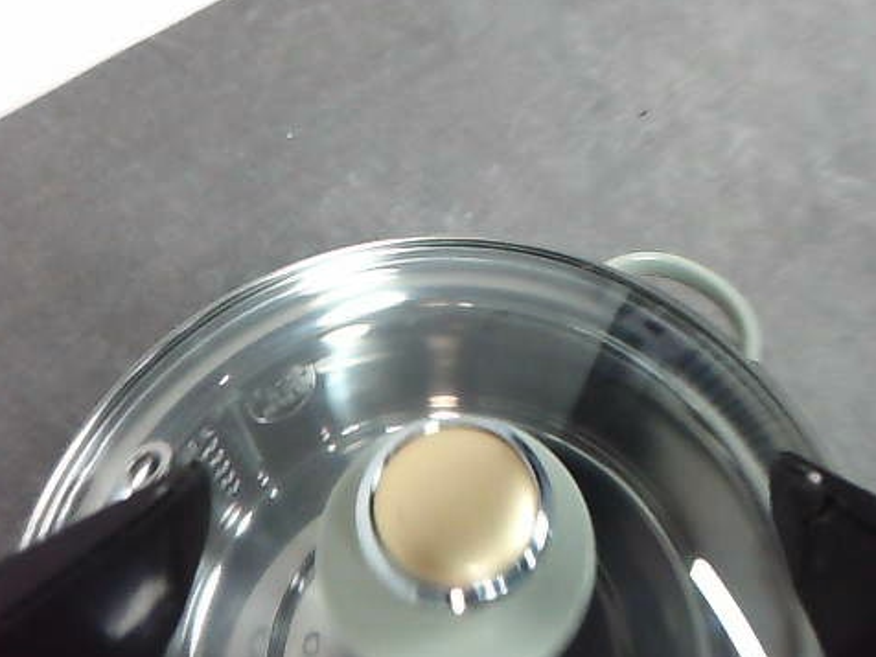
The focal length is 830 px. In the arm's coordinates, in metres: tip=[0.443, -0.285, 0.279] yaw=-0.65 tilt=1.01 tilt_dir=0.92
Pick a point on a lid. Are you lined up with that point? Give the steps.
Lid: pixel (518, 451)
Going straight down, the gripper lands at: (492, 645)
Gap right in the image ≈ 0.006 m
Gap up in the image ≈ 0.040 m
Image right, in the arm's axes = (cos(yaw), sin(yaw)) = (cos(-0.65), sin(-0.65)) = (0.796, -0.605)
Image up, in the arm's axes = (-sin(yaw), cos(yaw)) = (0.605, 0.796)
Move = gap right × image right + gap up × image up = 0.006 × (0.796, -0.605) + 0.040 × (0.605, 0.796) = (0.029, 0.028) m
New position = tip + move = (0.443, -0.285) + (0.029, 0.028) = (0.472, -0.257) m
Distance to move = √(0.029² + 0.028²) = 0.040 m
Lined up (within 0.02 m)? 0.040 ≥ 0.02, so no
